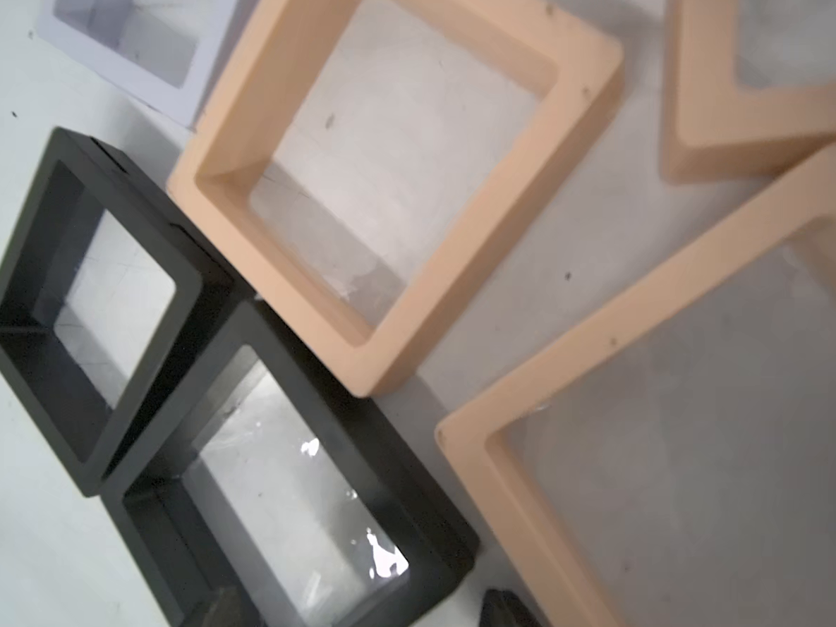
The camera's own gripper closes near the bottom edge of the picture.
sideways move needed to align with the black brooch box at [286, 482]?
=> For the black brooch box at [286, 482]: 2.0 centimetres to the left.
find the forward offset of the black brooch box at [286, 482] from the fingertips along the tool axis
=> Roughly 3.2 centimetres ahead of the tips.
